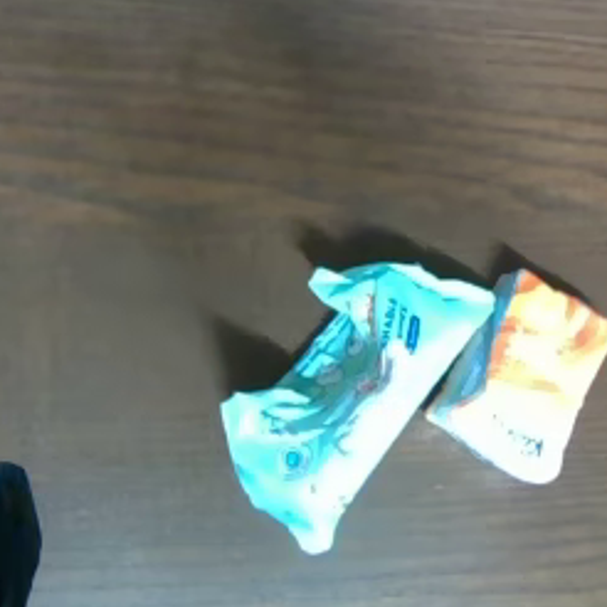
> What's the z-distance of the teal packet near column 346, row 398 from the camera (centimeters)? Number only.
30.0
> Tell me if the orange packet near column 529, row 371 is wider than 2 cm. (yes/no)
yes
> Please tell me the depth of the orange packet near column 529, row 371 as seen from the camera. I need it in centimeters. Number only.
32.2
> Need to know how long the orange packet near column 529, row 371 is before moving on. I need it in centimeters. Number only.
7.7
